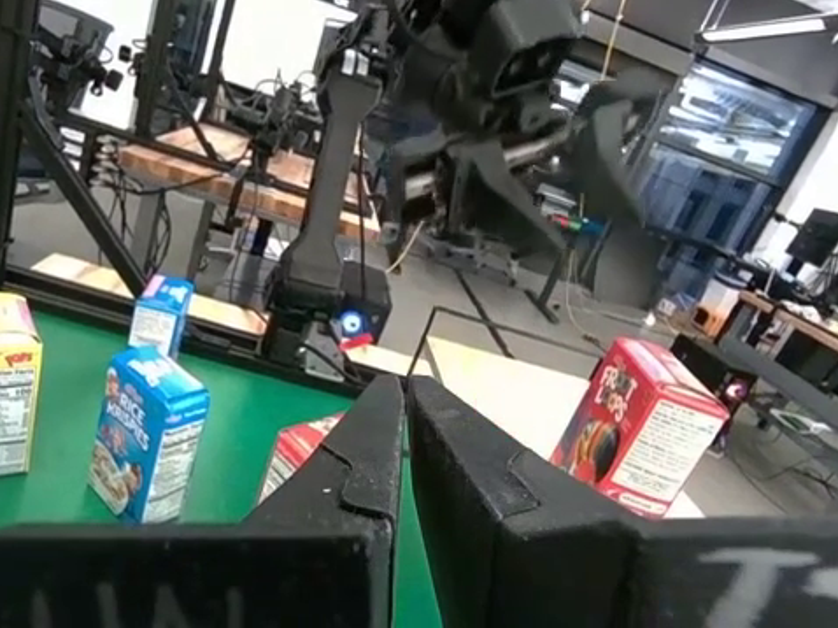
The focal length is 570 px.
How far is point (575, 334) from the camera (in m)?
4.074
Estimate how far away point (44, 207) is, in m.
2.793
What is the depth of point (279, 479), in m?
0.408
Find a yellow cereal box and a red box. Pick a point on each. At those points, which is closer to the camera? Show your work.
Yellow cereal box: at (0, 344), depth ≈ 39.4 cm
Red box: at (651, 416), depth ≈ 30.2 cm
Depths: 30.2 < 39.4
Closer: red box
